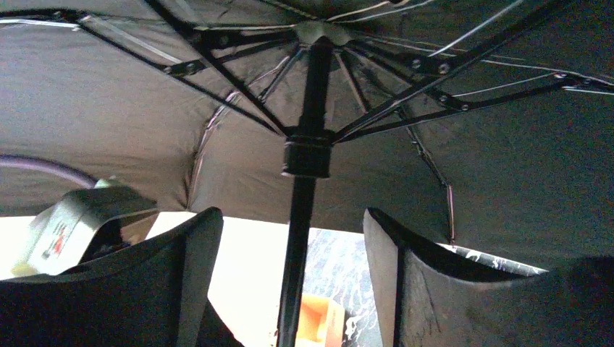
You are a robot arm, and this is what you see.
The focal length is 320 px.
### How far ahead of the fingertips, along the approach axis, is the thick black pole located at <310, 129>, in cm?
About 2.7 cm along the axis.

